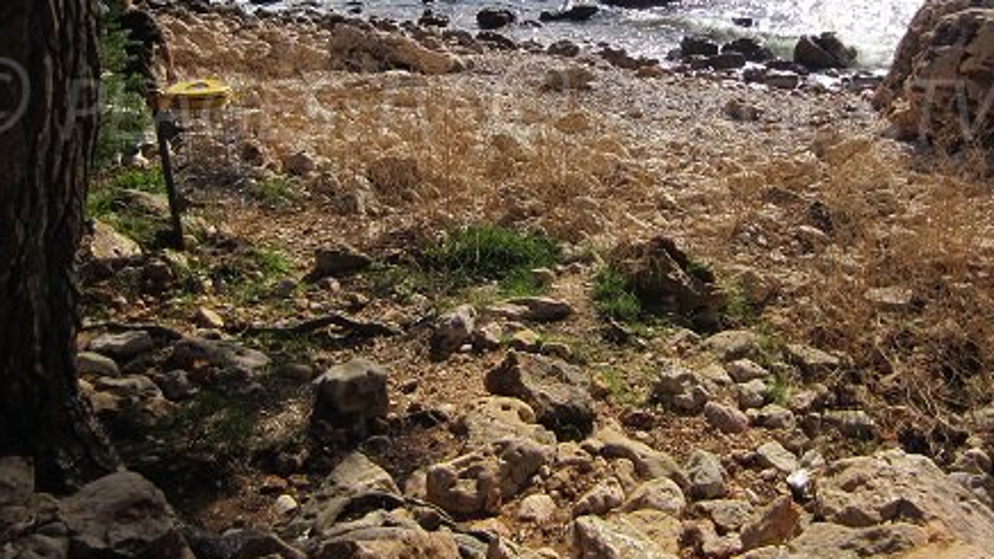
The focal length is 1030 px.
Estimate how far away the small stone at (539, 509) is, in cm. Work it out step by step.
Endpoints: (517, 509), (556, 509)
Real size ≈ 14.1 cm
Apparent size = 556 - 517 = 39 px
Distance from the camera = focal length × real size / apparent size = 1030 × 14.1 / 39 = 372.4 cm
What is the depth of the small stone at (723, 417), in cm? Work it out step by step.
Endpoints: (703, 412), (750, 425)
Real size ≈ 22.3 cm
Apparent size = √((750 - 703)² + (425 - 412)²) = 49 px
Distance from the camera = focal length × real size / apparent size = 1030 × 22.3 / 49 = 468.8 cm
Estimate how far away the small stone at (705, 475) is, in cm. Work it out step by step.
Endpoints: (701, 449), (701, 500)
Real size ≈ 20.1 cm
Apparent size = 500 - 449 = 51 px
Distance from the camera = focal length × real size / apparent size = 1030 × 20.1 / 51 = 405.9 cm
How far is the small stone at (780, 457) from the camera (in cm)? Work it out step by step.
Endpoints: (759, 444), (795, 471)
Real size ≈ 19.1 cm
Apparent size = √((795 - 759)² + (471 - 444)²) = 45 px
Distance from the camera = focal length × real size / apparent size = 1030 × 19.1 / 45 = 437.2 cm
